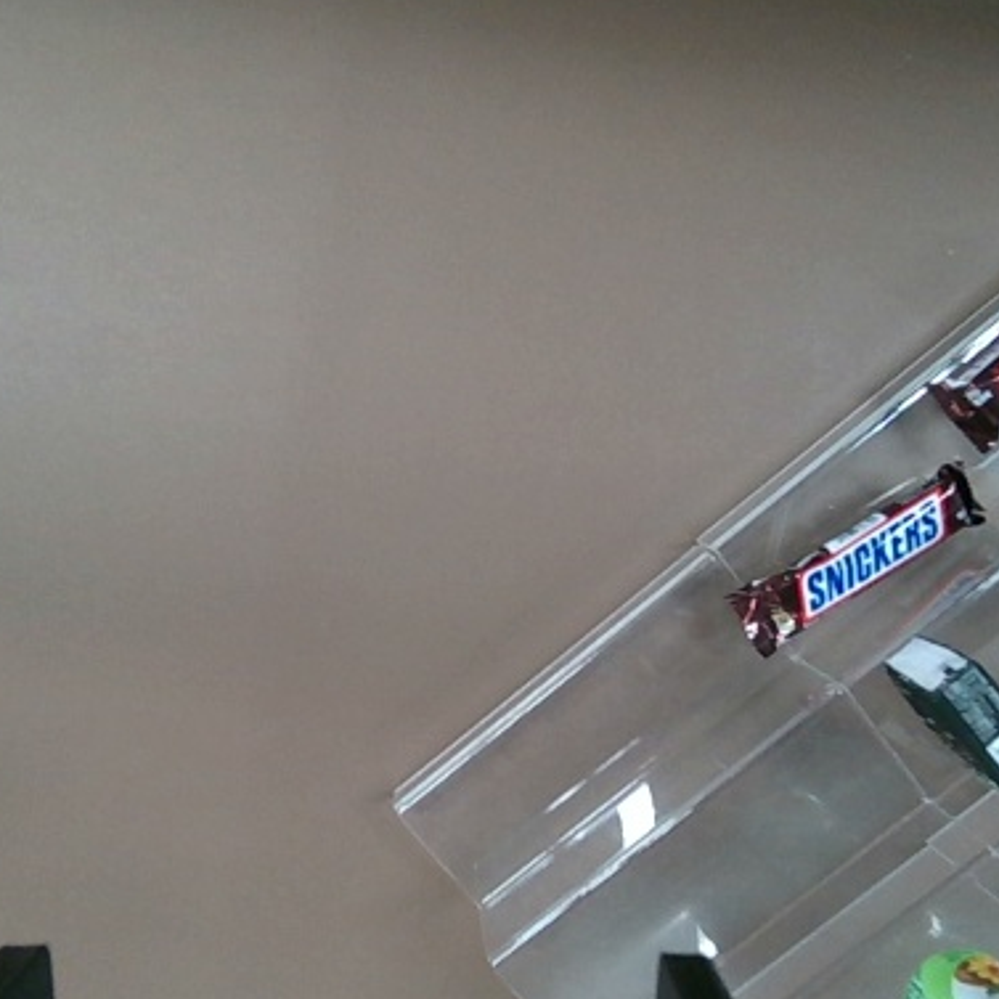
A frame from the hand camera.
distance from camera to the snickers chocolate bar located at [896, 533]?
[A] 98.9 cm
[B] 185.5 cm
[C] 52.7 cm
C

